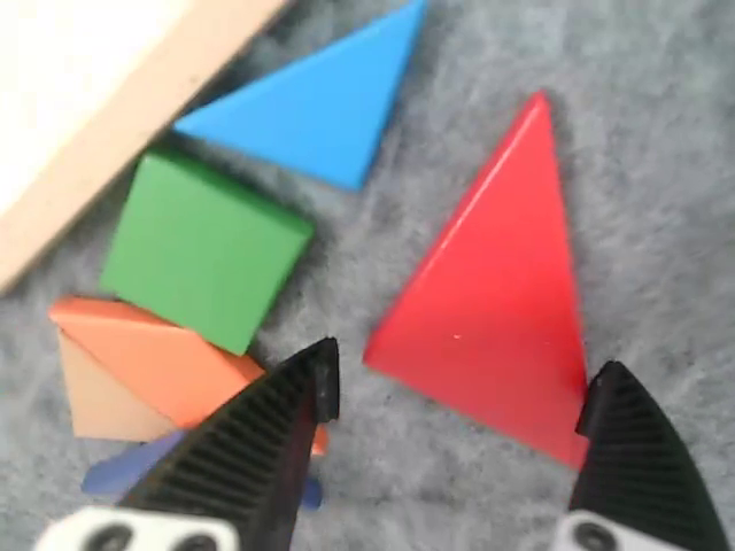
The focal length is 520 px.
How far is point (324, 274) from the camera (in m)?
0.12
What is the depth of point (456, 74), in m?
0.10
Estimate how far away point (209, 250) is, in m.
0.11
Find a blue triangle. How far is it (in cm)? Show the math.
Location: (312, 106)
Opposite edges: (297, 60), (361, 184)
Size in pixels = sqrt((361 - 297)^2 + (184 - 60)^2) = 140 px
True size ≈ 2.5 cm
Distance from the camera = focal length * true size / size in pixels = 520 * 2.5 / 140 = 9.3 cm
